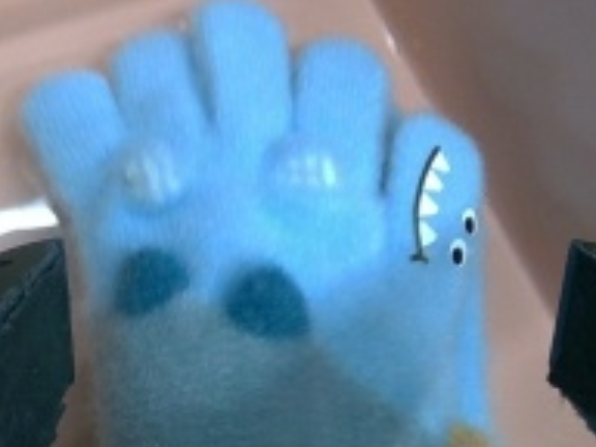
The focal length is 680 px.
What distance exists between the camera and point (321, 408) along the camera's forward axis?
10.5cm

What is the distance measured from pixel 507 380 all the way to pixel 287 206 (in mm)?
70

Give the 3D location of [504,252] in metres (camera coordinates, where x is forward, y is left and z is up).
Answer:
(0.171, -0.051, -0.007)

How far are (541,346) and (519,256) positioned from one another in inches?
0.88

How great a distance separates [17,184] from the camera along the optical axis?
0.461 feet

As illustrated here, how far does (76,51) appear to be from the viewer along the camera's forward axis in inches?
6.18

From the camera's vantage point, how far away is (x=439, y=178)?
147mm

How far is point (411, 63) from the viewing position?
0.18 meters

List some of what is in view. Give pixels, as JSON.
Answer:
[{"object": "blue glove", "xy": [280, 287]}]

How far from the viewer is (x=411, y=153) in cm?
15.0

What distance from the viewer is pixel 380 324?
123 mm

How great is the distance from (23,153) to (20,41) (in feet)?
0.10

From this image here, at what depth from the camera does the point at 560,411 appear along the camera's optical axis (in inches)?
6.39

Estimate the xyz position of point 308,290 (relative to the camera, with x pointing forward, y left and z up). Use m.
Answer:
(0.126, -0.002, -0.012)

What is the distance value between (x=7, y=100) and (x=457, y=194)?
0.336ft
